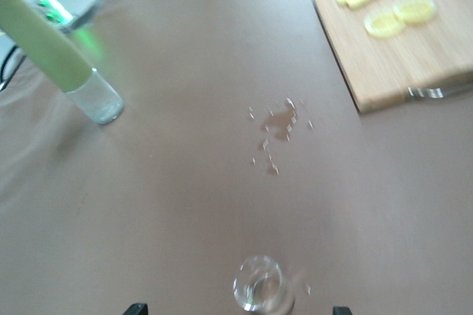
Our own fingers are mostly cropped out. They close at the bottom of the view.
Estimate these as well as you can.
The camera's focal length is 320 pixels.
| the wooden cutting board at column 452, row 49 above/below tool axis (wrist cam) | Up 226 millimetres |
| the wooden cutting board along-axis distance ahead of gripper | 278 millimetres |
| the wooden cutting board lateral offset from the jaws | Right 263 millimetres |
